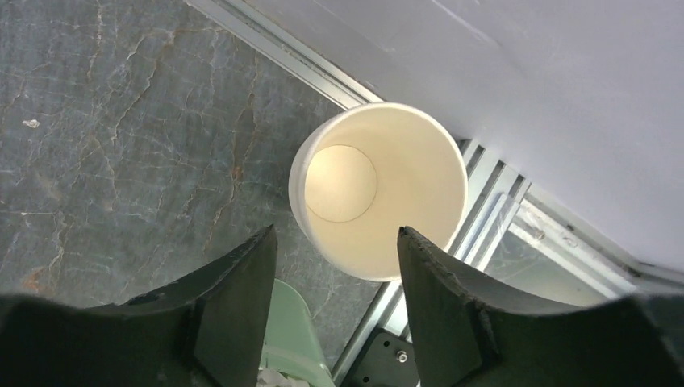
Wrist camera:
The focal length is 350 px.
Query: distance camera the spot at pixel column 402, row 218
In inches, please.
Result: 9.0 inches.
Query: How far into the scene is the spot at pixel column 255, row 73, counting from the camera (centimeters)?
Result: 30.6 centimeters.
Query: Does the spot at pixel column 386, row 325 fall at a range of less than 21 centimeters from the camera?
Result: No.
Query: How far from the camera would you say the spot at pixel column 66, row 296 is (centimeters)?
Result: 28.3 centimeters.
